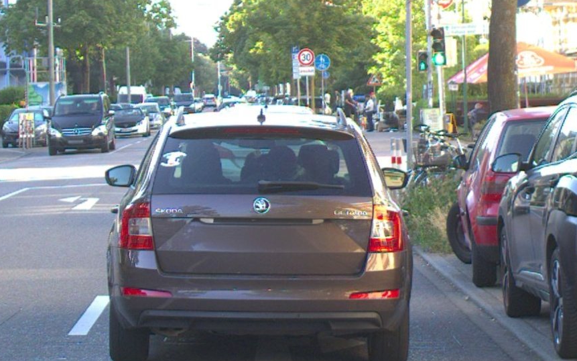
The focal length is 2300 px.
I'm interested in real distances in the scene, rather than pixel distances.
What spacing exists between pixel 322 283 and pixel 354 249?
0.24 meters

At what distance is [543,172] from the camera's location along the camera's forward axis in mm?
15489

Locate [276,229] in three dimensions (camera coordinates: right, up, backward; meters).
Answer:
(-0.06, -0.25, -12.06)

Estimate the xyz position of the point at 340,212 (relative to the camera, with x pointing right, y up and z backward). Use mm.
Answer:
(272, -165, -12076)

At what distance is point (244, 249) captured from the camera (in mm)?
12073

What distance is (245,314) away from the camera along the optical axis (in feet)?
39.3

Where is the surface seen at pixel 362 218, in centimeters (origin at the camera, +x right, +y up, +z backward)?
(39, -20, -1215)

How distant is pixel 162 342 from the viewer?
12.8 metres

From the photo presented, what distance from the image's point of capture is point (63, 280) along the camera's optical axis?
19.2 m

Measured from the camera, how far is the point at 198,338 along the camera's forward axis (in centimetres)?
1236

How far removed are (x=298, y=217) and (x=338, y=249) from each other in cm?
27

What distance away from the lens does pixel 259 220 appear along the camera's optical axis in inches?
473

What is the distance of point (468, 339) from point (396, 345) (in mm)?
2387

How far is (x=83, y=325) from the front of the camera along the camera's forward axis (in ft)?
50.9

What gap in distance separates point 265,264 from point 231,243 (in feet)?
1.05

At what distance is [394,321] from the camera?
39.8 feet
